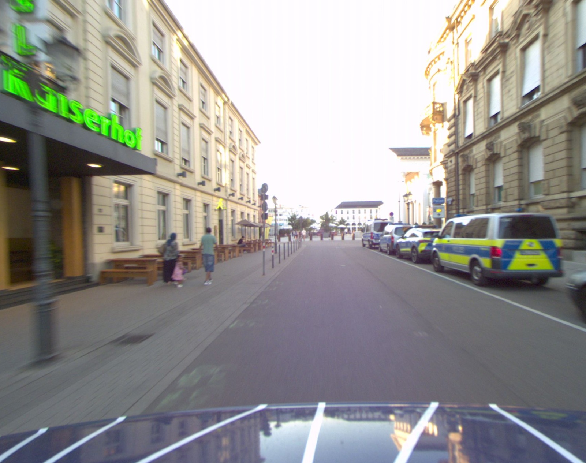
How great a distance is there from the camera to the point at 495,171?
782 inches

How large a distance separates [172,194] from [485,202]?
18.2 metres

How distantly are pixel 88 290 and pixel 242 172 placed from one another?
2109 centimetres

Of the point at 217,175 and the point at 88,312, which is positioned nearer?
the point at 88,312

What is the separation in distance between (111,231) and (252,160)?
24.0m

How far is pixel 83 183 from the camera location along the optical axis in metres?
10.5

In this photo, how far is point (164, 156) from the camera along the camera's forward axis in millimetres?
15595

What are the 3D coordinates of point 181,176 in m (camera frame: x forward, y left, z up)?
(16.25, 5.14, 2.57)

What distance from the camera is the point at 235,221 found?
27215mm

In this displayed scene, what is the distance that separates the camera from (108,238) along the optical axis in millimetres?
11277

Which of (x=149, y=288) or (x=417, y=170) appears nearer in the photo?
(x=149, y=288)

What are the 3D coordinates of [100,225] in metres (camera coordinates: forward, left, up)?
(10.92, 5.89, 0.18)

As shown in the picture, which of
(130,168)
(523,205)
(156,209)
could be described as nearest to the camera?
(130,168)

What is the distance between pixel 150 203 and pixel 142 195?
2.17 feet

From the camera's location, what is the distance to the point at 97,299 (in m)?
9.17

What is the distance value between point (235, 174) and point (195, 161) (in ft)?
26.8

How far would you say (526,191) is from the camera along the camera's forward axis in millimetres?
16449

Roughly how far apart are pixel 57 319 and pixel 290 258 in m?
14.3

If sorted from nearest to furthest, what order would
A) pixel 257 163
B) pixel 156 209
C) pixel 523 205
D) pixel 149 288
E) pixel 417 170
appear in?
pixel 149 288 < pixel 156 209 < pixel 523 205 < pixel 257 163 < pixel 417 170

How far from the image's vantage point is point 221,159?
24.3 m

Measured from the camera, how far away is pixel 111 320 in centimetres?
703

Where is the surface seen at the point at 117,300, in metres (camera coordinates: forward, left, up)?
(9.09, 4.50, -1.79)

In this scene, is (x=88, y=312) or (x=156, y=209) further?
(x=156, y=209)
